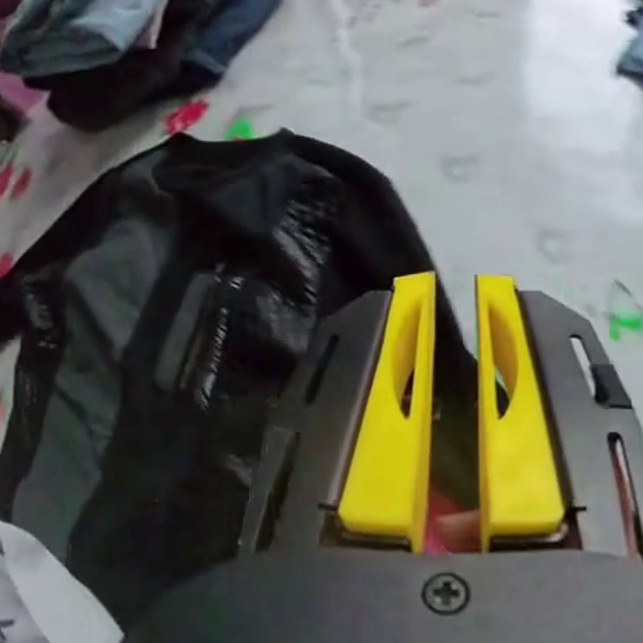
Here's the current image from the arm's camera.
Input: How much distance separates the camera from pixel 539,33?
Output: About 0.442 m.
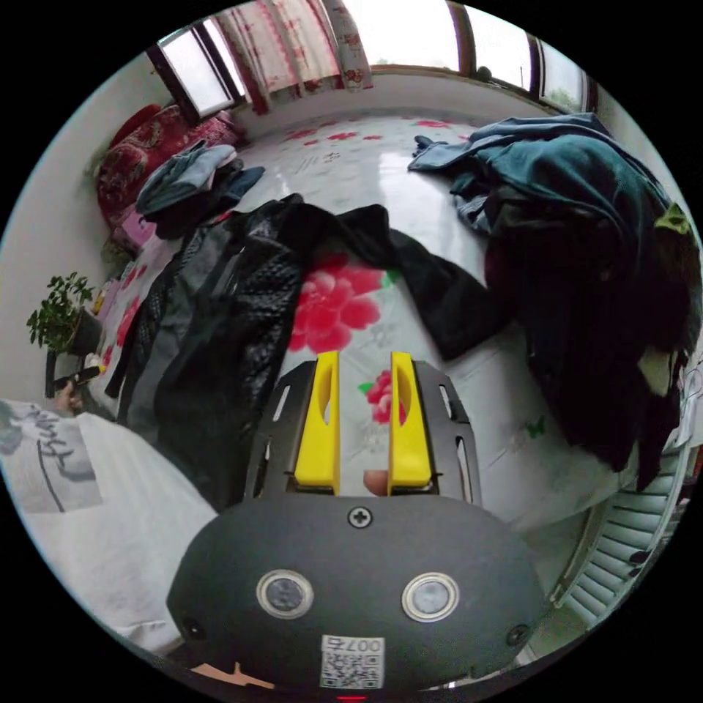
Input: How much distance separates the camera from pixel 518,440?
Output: About 0.249 m.
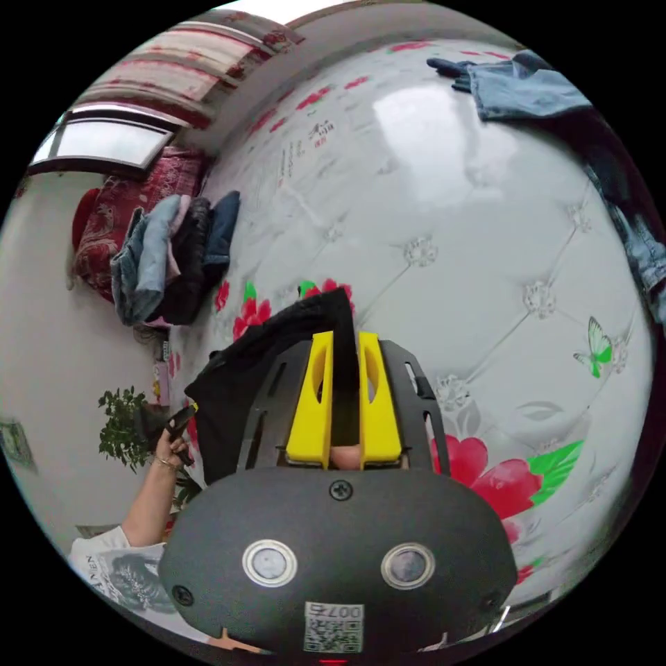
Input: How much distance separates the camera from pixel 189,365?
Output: About 0.682 m.
